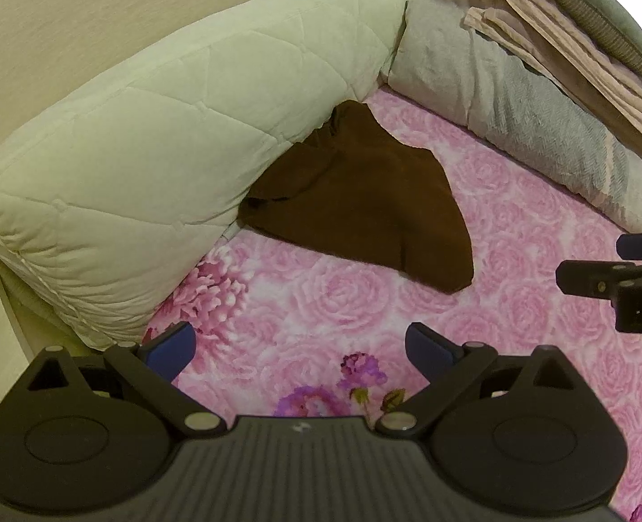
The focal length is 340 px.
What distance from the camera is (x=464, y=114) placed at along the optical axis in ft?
2.113

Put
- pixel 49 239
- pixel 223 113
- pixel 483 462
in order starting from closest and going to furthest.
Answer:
1. pixel 483 462
2. pixel 49 239
3. pixel 223 113

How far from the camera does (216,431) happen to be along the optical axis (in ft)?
0.200

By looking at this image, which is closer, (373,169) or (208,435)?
(208,435)

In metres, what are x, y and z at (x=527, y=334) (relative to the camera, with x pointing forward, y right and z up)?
(0.429, 0.315, -0.112)

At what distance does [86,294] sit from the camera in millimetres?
356

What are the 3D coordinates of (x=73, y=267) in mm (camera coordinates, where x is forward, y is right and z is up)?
(335, -308, -10)

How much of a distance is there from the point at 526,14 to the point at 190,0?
2.142 feet

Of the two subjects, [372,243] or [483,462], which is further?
[372,243]

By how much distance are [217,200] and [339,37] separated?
15.29 inches

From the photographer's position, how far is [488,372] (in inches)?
3.27

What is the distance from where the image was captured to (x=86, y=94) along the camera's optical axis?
315mm

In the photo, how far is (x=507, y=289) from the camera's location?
0.475 meters

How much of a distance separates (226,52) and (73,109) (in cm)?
23.2

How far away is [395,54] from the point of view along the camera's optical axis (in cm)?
69.9

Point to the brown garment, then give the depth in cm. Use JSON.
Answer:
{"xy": [366, 200], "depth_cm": 53.6}

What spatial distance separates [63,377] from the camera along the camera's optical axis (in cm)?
6.9

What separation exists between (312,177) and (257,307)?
0.760 ft

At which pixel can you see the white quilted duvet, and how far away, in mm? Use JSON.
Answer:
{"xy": [150, 146], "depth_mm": 375}

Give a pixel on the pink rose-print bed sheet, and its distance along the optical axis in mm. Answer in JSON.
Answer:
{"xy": [510, 272], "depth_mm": 494}
